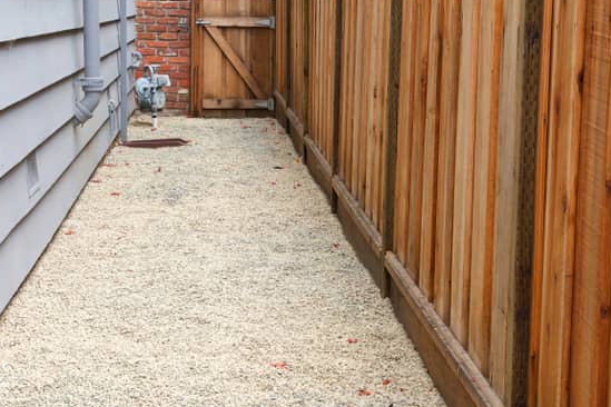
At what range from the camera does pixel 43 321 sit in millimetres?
4235

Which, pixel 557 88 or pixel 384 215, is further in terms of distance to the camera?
pixel 384 215

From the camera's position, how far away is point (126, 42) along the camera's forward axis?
359 inches

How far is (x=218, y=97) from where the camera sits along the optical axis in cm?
1144

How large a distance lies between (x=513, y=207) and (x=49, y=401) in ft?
5.41

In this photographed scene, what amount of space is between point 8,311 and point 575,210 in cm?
276

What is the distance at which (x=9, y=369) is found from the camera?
12.1ft

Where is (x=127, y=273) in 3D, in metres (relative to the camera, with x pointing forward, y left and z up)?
(4.98, 0.82, -0.32)

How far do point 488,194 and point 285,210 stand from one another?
12.0 ft

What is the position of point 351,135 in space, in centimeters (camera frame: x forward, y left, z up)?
(577, -24, 36)

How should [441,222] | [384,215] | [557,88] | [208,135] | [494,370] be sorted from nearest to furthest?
[557,88]
[494,370]
[441,222]
[384,215]
[208,135]

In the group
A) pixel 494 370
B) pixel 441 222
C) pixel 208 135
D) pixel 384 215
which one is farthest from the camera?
pixel 208 135

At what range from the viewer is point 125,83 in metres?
9.21

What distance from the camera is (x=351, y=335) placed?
415 centimetres

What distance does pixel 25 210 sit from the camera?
183 inches

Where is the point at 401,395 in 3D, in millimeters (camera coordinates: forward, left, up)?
(3518, -309, -621)

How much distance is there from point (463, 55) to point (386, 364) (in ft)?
3.87

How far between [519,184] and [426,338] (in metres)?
1.30

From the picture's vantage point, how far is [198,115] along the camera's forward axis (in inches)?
453

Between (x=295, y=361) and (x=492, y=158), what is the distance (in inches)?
50.0

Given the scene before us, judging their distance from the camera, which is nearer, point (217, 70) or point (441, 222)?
point (441, 222)

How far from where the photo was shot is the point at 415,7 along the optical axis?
398cm

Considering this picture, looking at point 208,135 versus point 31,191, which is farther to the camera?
point 208,135
